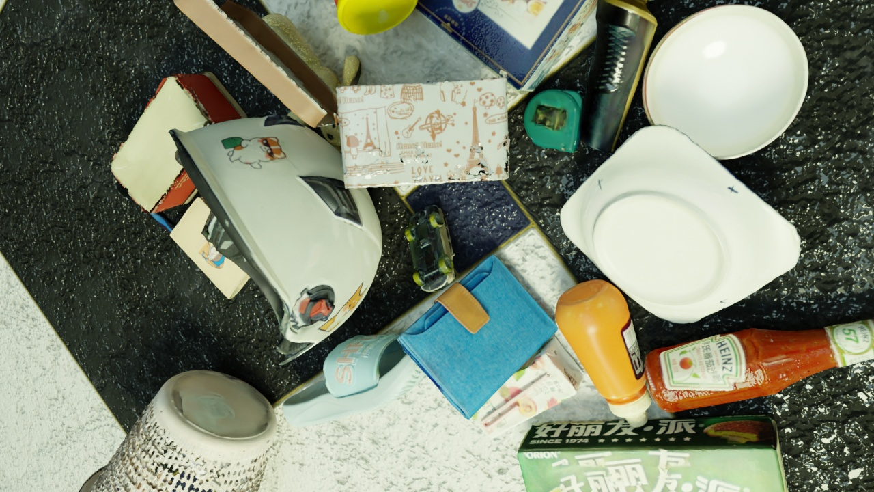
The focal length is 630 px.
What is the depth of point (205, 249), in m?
0.78
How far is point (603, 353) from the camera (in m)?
0.56
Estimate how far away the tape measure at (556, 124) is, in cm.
57.4
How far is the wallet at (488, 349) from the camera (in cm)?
61.4
